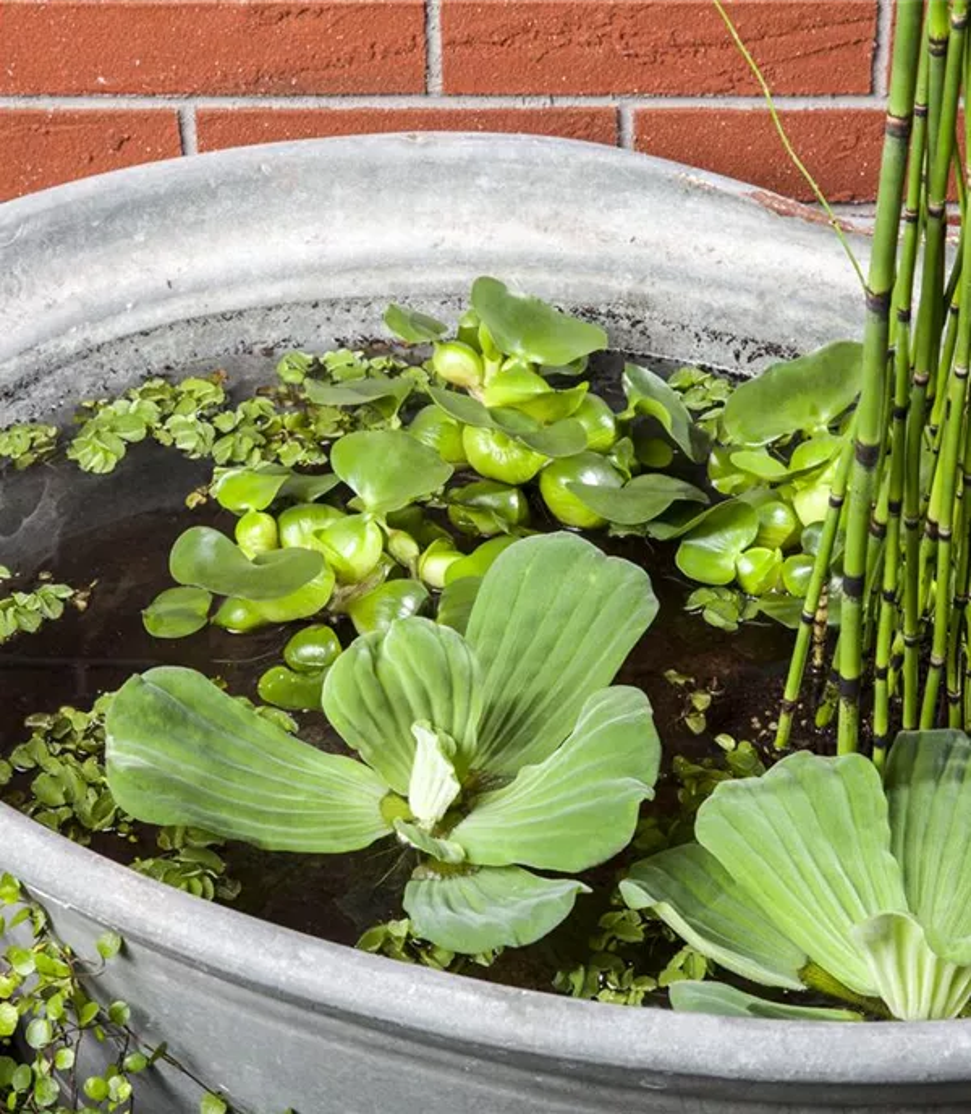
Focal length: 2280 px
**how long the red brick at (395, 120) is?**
The object referred to as the red brick at (395, 120) is roughly 23 cm long.

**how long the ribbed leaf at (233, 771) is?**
The object referred to as the ribbed leaf at (233, 771) is roughly 11 cm long.

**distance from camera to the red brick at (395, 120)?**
The red brick at (395, 120) lies at roughly 124 cm from the camera.

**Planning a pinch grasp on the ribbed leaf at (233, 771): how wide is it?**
The ribbed leaf at (233, 771) is approximately 5 cm in width.

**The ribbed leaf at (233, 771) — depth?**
Relative to the camera, the ribbed leaf at (233, 771) sits at a depth of 85 cm.

